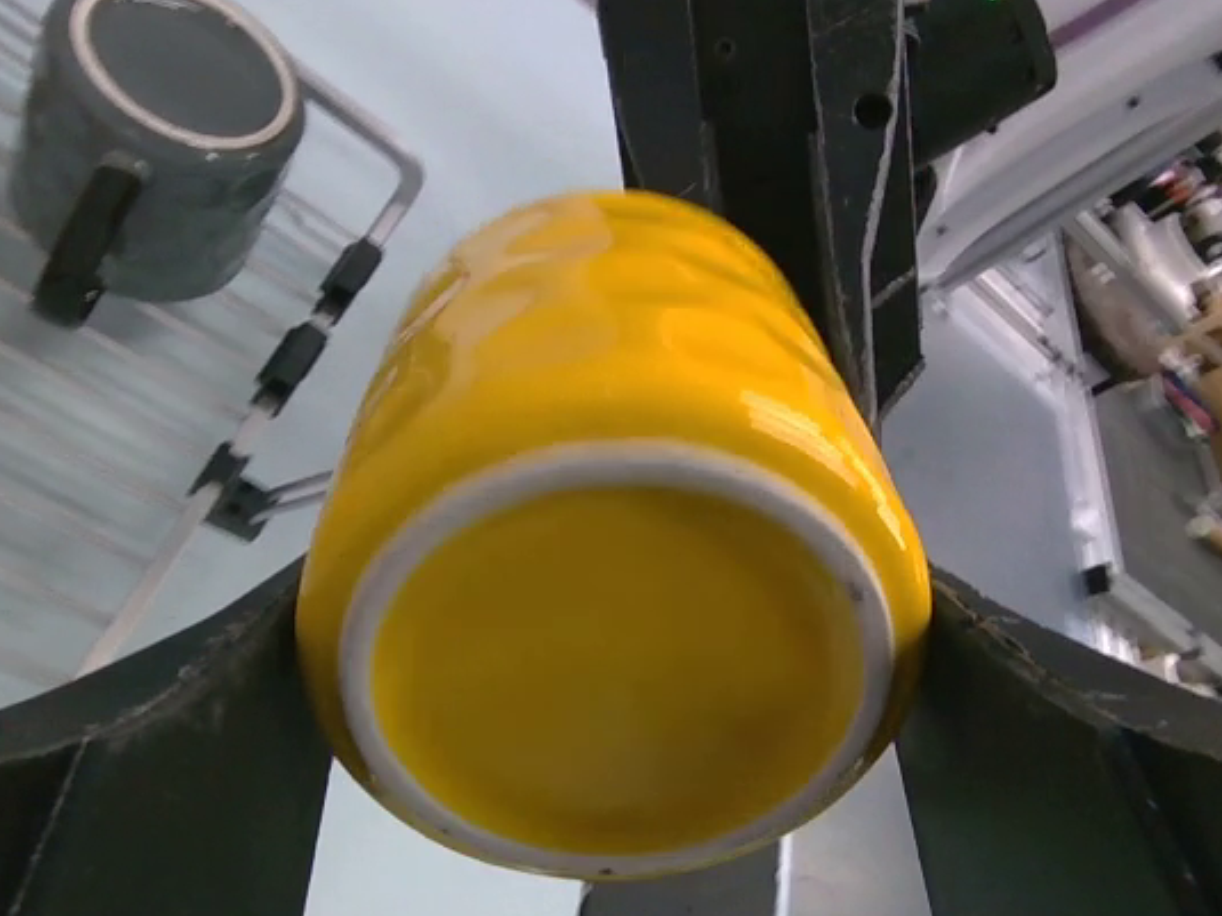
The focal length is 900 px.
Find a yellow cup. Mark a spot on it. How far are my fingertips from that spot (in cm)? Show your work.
Where the fingertips would meet: at (622, 567), depth ≈ 14.9 cm
Yellow cup: at (613, 615), depth ≈ 11.2 cm
Forward = object depth - fingertip depth = 11.2 - 14.9 = -3.7 cm
Right of the fingertips ≈ -0.1 cm
Down from the fingertips ≈ 0.2 cm
Total distance = sqrt(forward^2 + right^2 + down^2) = sqrt((-3.7)^2 + (-0.1)^2 + 0.2^2) = 3.7 cm
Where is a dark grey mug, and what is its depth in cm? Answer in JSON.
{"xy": [165, 113], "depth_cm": 29.2}
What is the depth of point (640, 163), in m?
0.211
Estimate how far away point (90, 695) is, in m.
0.090
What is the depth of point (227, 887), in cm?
9.9
